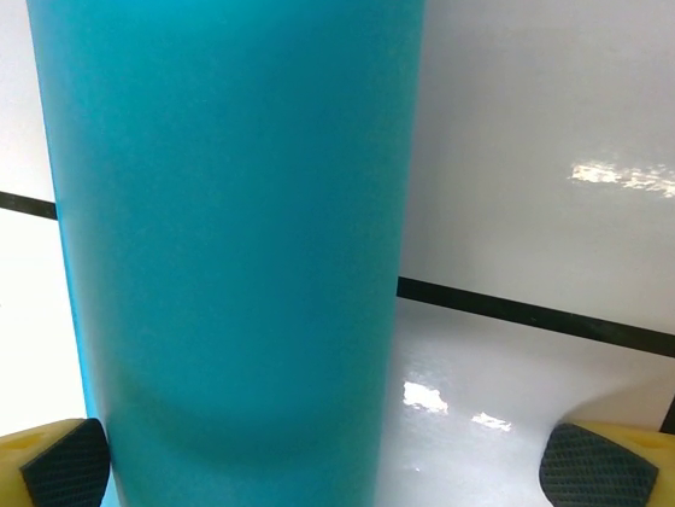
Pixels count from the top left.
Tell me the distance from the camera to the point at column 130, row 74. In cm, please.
6.0 centimetres.

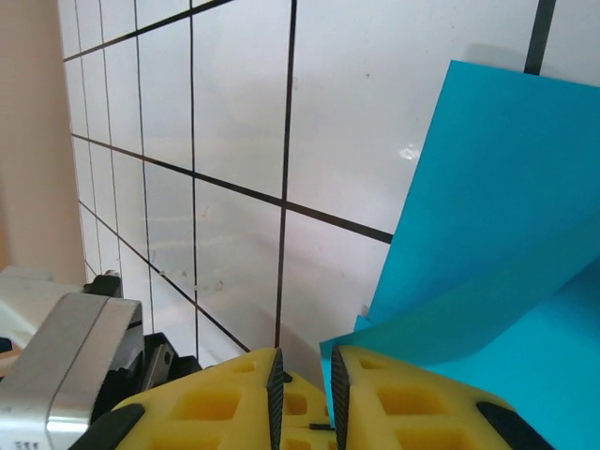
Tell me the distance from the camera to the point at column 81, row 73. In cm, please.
45.5 centimetres.

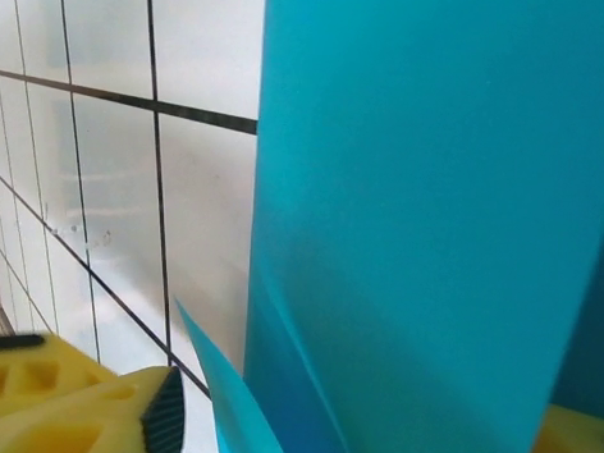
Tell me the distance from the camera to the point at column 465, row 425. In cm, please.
7.1 centimetres.

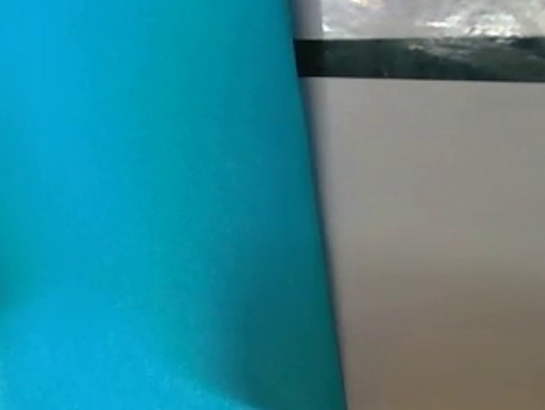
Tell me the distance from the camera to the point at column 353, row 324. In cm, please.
8.6 centimetres.

